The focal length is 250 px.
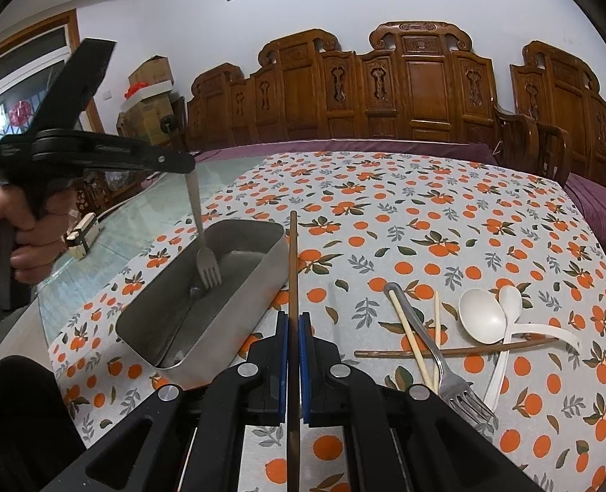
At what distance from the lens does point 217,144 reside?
1.71 m

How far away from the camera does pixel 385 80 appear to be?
40.17 inches

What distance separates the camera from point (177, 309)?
0.928ft

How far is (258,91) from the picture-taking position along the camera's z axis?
4.547ft

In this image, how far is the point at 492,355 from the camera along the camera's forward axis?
0.539 ft

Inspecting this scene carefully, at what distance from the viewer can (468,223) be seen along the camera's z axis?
318mm

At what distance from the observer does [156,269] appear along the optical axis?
0.37 meters

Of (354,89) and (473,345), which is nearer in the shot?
(473,345)

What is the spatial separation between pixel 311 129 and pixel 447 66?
33.06 inches

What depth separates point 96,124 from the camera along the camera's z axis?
4.795 feet

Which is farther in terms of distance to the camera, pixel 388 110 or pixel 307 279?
pixel 388 110

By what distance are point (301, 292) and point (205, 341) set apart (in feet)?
0.41

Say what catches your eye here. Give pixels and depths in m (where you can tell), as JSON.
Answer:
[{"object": "metal fork", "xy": [208, 264], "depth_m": 0.300}, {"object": "orange-print cloth", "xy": [418, 211], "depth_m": 0.366}, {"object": "metal tray", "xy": [229, 310], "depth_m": 0.207}, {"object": "dark brown chopstick", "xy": [293, 248]}]

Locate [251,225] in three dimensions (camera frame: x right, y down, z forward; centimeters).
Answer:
(-6.6, -2.7, 32.3)

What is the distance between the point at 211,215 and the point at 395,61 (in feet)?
3.83

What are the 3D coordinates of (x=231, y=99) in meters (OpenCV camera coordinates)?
(-0.482, -1.024, 1.500)

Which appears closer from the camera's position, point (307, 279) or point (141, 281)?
point (307, 279)

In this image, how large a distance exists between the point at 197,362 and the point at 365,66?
139.0 centimetres
